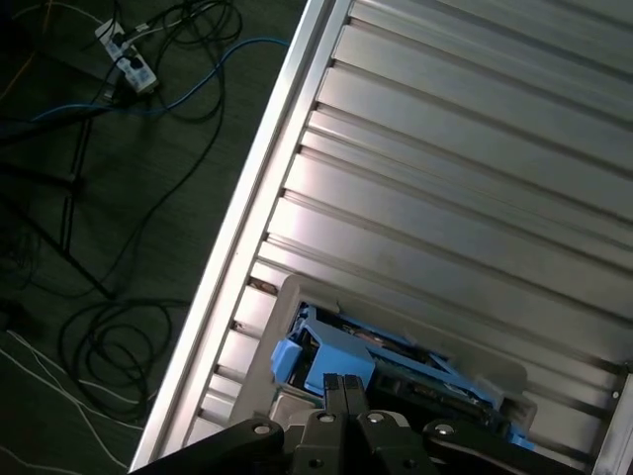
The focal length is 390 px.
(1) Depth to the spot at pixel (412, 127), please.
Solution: 0.333 meters
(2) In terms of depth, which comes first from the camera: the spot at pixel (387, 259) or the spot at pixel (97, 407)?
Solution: the spot at pixel (387, 259)
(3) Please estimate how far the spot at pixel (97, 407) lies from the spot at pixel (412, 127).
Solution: 1.270 meters
